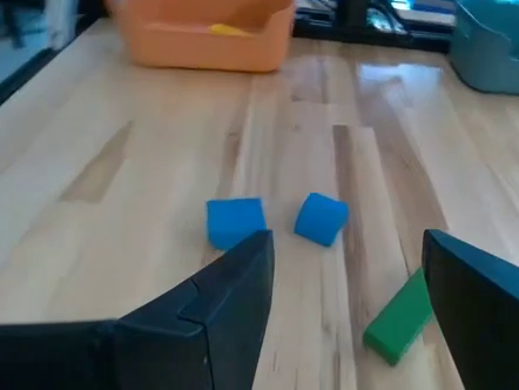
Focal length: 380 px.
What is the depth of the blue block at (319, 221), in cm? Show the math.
True size ≈ 3.3 cm
Opposite edges: (312, 239), (330, 198)
Apparent size = √((330 - 312)² + (239 - 198)²) = 45 px
Distance = focal length · true size / apparent size = 380 · 3.3 / 45 = 27.9 cm
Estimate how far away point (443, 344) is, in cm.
23.3
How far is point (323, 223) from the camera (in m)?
0.28
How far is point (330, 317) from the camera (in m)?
0.24
